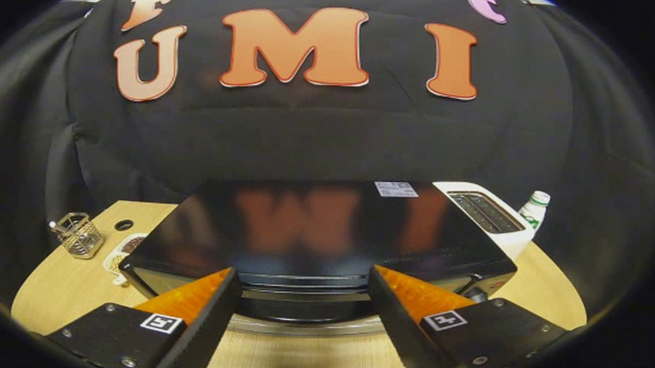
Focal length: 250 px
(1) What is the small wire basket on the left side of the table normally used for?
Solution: It is normally used for holding small items.
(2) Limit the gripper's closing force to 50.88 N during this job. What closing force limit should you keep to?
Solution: The closing force limit is 50.88 N.
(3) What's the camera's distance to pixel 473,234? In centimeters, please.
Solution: 24.6
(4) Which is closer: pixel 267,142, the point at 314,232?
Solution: point at 314,232
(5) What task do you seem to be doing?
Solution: Reaching toward the glossy black box-shaped object
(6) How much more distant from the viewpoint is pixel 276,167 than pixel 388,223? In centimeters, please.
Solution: 45.8
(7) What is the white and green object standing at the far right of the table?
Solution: A bottle
